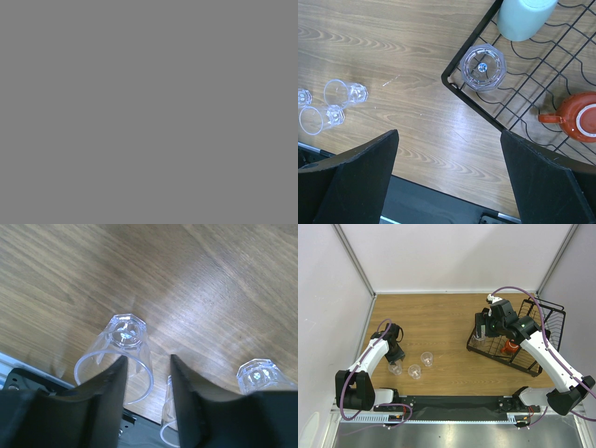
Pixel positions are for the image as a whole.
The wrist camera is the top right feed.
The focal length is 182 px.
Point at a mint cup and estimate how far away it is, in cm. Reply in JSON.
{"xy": [524, 16], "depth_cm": 24.0}
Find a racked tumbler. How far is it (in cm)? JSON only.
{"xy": [483, 67], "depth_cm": 26.5}
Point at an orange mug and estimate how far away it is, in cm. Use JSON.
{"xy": [579, 117], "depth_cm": 27.2}
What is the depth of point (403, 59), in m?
0.406
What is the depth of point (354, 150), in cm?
10.2
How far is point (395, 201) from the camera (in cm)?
46.1
